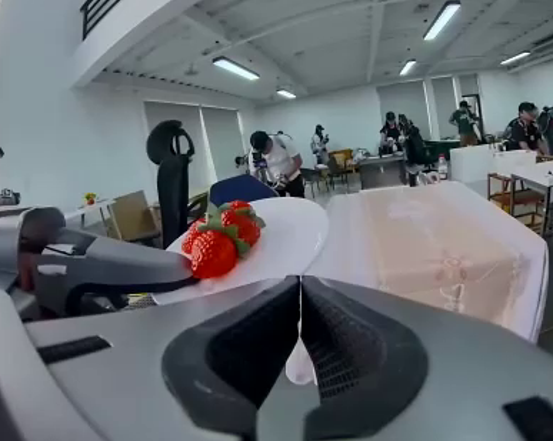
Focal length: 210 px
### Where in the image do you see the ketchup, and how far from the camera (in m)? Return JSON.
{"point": null, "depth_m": null}

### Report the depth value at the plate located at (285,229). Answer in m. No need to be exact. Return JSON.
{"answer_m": 0.2}

